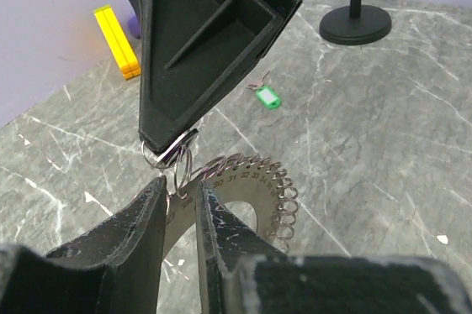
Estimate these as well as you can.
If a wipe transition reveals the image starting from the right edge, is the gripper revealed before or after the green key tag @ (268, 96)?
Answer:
After
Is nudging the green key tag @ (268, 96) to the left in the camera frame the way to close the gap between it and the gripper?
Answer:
Yes
